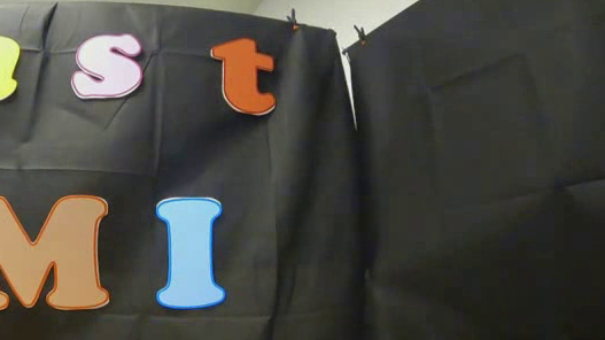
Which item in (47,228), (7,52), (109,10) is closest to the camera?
(47,228)

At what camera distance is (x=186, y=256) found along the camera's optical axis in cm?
80.9

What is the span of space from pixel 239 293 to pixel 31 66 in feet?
2.978

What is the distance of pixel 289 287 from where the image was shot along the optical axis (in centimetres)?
87.3

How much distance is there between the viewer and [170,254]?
0.796 metres

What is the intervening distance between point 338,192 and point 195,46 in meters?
0.623

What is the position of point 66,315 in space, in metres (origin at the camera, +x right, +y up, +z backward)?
(-0.499, -0.361, -0.649)

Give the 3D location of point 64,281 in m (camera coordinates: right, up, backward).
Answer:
(-0.506, -0.274, -0.670)

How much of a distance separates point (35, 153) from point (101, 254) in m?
0.336

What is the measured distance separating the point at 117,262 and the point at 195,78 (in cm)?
59.8

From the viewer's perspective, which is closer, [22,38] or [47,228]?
[47,228]

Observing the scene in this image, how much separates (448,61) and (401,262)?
62.7 centimetres

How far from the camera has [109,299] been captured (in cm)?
70.7

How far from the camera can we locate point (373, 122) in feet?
3.815

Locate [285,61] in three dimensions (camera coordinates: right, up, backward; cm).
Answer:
(-3.1, 38.4, -115.5)

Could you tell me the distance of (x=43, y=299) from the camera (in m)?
0.637

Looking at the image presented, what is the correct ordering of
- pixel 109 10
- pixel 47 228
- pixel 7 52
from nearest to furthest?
pixel 47 228 < pixel 7 52 < pixel 109 10

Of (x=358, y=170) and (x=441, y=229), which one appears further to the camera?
(x=358, y=170)

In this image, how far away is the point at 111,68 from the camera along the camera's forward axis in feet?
3.007

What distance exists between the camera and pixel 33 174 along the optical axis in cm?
72.3

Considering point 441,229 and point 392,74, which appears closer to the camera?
point 441,229

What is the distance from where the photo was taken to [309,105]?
108.8 cm

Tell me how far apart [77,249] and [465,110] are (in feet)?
3.361
